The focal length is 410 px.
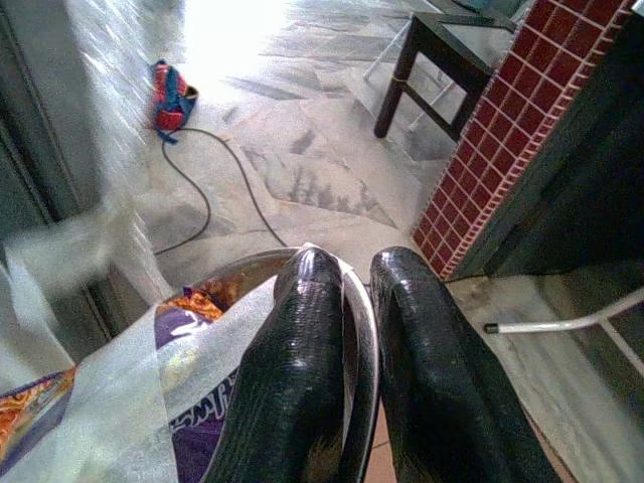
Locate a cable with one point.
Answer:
[200,192]

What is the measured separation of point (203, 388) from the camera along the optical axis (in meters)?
0.123

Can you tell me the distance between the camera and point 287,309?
0.070 metres

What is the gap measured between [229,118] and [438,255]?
767mm

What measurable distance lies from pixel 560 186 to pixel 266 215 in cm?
68.9

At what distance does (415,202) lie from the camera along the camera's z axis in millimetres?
1210

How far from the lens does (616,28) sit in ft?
1.993

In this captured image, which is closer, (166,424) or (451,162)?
(166,424)

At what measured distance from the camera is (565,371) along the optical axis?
38.11 inches

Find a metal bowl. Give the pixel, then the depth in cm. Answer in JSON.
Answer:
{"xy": [357, 303], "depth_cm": 9.1}

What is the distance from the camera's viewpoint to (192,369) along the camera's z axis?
0.129m

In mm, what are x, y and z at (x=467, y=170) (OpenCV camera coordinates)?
(325, -147, 912)

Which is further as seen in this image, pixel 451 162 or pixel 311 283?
pixel 451 162

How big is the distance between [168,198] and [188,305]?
37.35 inches

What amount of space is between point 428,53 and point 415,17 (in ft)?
0.358

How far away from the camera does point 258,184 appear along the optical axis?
3.708ft

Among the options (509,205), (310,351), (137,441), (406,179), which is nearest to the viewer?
(310,351)

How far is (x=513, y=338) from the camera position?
3.283 ft

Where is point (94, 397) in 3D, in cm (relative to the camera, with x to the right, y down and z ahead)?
(-8.0, 5.7, 14.2)
